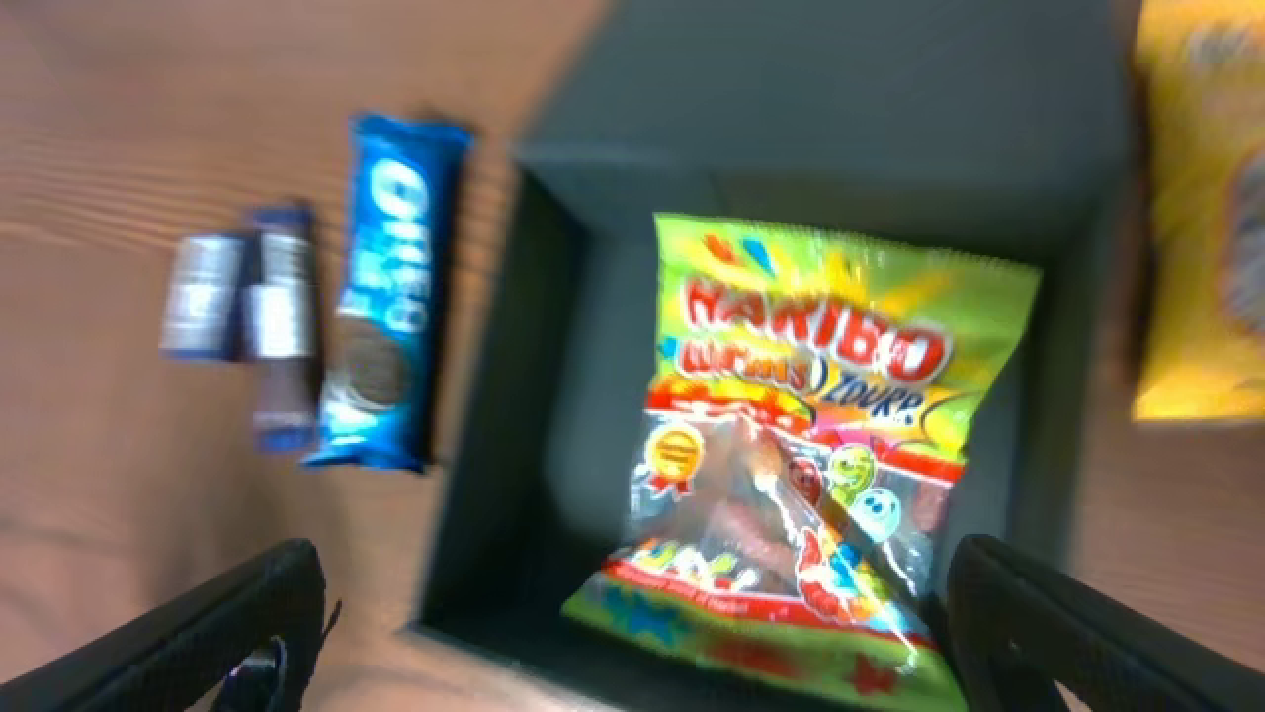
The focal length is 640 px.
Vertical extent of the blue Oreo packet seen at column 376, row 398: 42 mm
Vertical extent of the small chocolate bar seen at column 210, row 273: 24 mm
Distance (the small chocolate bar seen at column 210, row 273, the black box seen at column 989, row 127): 396 mm
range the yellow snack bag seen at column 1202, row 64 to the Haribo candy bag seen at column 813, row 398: 179 mm
